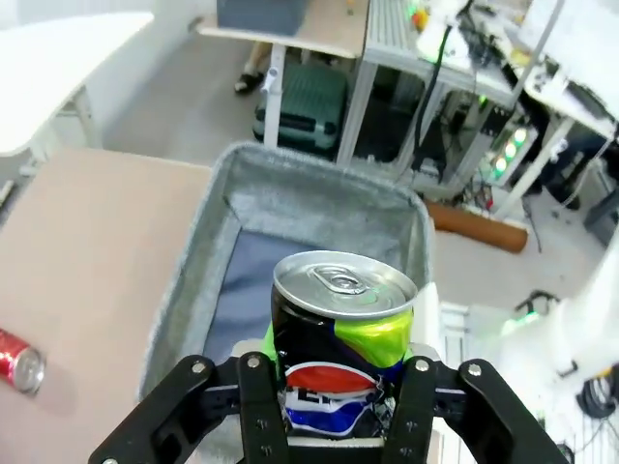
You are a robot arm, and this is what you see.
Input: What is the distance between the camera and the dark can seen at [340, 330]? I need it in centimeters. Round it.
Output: 10 cm.
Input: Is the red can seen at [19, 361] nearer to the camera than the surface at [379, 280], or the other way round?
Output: The surface at [379, 280].
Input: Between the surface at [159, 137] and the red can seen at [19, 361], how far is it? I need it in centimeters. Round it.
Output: 163 cm.
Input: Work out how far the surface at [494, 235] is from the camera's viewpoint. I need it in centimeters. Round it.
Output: 145 cm.
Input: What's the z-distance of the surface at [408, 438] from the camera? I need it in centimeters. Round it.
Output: 7 cm.
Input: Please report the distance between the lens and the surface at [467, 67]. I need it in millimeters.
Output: 1062 mm.
